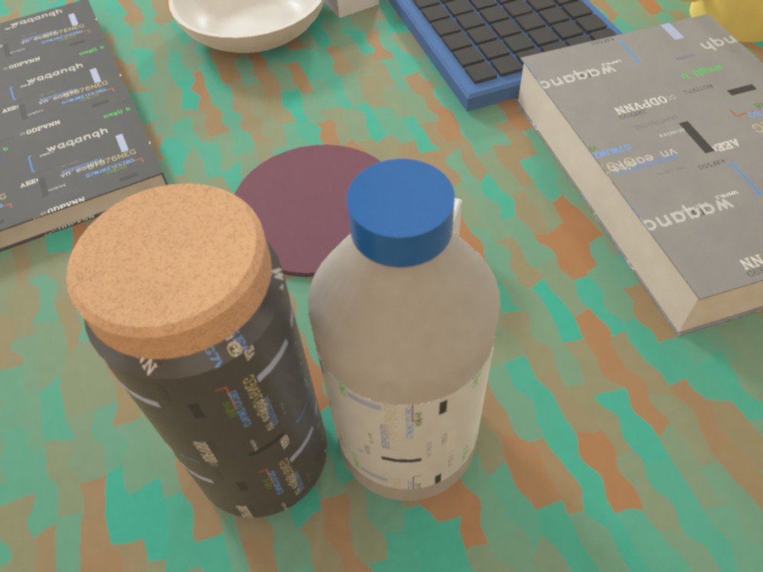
<question>Is the gap between the camera and the jar at pixel (204, 341) smaller than 13 cm?
[A] Yes
[B] No</question>
<answer>[B] No</answer>
<question>How far is the point at (472, 56) from me, looking through this camera?
[A] 24 cm
[B] 12 cm
[C] 45 cm</question>
<answer>[C] 45 cm</answer>
<question>distance from camera to the point at (123, 0)?
[A] 55 cm
[B] 100 cm</question>
<answer>[A] 55 cm</answer>
<question>Distance of the point at (237, 17) from the lens?
[A] 52 cm
[B] 75 cm</question>
<answer>[A] 52 cm</answer>
<question>Compute the depth difference, the point at (390, 99) minus the bottle at pixel (404, 333).
[A] 66 cm
[B] 41 cm
[C] 16 cm
[D] 26 cm</question>
<answer>[D] 26 cm</answer>
